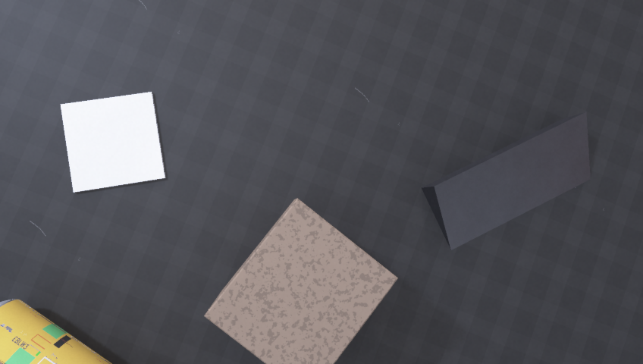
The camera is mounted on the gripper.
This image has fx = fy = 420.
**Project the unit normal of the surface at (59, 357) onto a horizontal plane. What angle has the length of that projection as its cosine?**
About 32 deg.

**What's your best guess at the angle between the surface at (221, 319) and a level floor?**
About 0 deg.

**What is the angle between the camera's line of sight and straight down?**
About 6 deg.

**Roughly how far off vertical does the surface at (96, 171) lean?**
About 90 deg.

